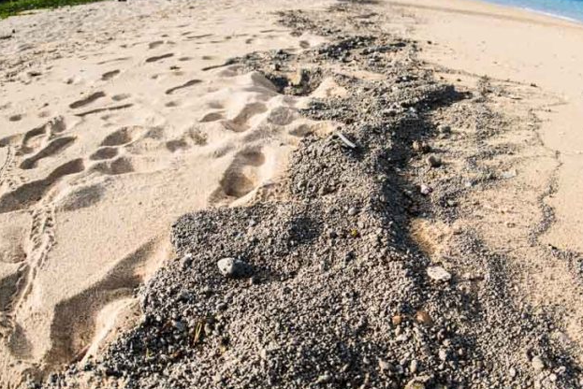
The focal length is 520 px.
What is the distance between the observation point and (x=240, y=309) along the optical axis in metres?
1.97

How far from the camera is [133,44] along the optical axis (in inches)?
238

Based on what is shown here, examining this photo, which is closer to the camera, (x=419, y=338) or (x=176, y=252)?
(x=419, y=338)

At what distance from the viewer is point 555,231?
2.54m

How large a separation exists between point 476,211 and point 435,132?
1.01 metres

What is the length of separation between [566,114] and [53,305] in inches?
155

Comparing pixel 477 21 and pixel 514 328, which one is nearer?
pixel 514 328

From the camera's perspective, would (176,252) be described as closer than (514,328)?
No

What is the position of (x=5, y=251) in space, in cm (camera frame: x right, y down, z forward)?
(-129, 25, 250)

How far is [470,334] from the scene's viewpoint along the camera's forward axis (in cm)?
187

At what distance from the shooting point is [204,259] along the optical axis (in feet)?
7.27

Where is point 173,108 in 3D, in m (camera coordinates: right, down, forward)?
(-0.85, -0.62, 3.86)

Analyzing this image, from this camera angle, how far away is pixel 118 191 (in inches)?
112

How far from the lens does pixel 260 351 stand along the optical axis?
181 centimetres

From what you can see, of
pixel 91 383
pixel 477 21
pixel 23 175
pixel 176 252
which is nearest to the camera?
pixel 91 383

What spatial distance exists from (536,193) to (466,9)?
1213 centimetres

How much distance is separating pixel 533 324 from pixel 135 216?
1.87m

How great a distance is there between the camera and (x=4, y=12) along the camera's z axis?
36.0ft

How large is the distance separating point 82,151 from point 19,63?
3.10 m

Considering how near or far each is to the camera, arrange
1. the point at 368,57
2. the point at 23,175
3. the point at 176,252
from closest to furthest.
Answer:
1. the point at 176,252
2. the point at 23,175
3. the point at 368,57

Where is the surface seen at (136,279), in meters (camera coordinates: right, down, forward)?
(-0.64, 0.35, 2.25)

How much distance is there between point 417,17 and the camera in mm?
9729

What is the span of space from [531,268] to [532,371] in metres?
0.62
